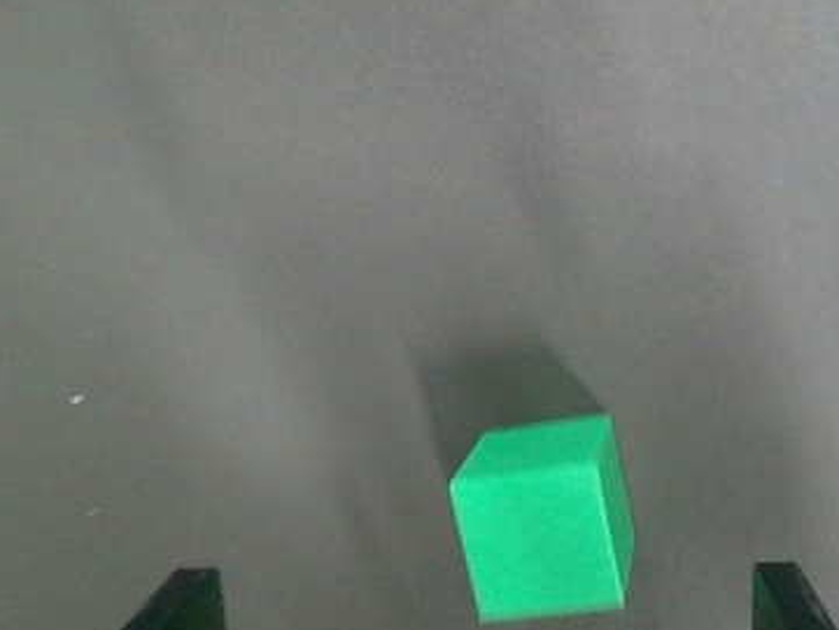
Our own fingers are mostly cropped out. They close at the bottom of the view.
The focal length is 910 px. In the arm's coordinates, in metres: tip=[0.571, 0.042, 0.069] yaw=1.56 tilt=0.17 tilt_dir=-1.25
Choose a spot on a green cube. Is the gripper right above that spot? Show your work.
Green cube: pixel (537, 493)
Going straight down, the gripper lands at: (530, 535)
Error right in the image ≈ 0.002 m
Error up in the image ≈ 0.010 m
Image right, in the arm's axes = (cos(yaw), sin(yaw)) = (cos(1.56), sin(1.56)) = (0.011, 1.000)
Image up, in the arm's axes = (-sin(yaw), cos(yaw)) = (-1.000, 0.011)
Move = error right * image right + error up * image up = 0.002 * (0.011, 1.000) + 0.010 * (-1.000, 0.011) = (-0.010, 0.002) m
Goal = tip + move = (0.571, 0.042) + (-0.010, 0.002) = (0.561, 0.044) m
Distance to move = sqrt((-0.010)^2 + 0.002^2) = 0.010 m
Lined up (within 0.02 m)? 0.010 < 0.02, so yes
